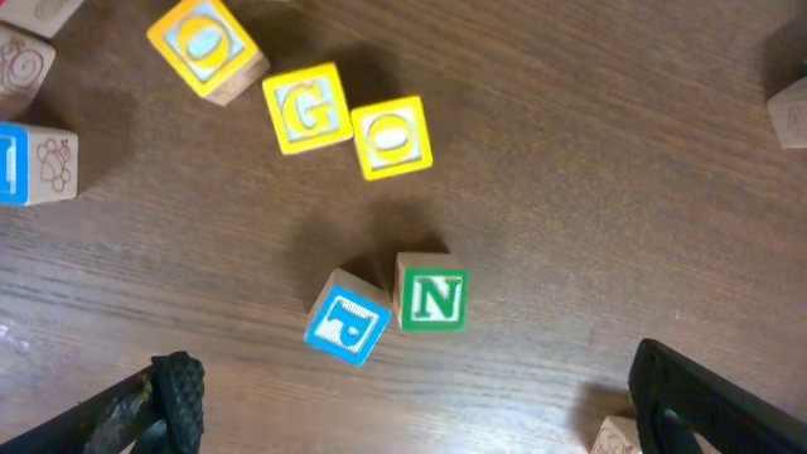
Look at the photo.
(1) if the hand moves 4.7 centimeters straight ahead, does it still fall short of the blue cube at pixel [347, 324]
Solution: yes
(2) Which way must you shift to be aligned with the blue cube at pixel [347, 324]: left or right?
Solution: left
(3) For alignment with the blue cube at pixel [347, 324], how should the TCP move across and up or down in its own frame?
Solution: left 2.5 centimeters; down 4.9 centimeters
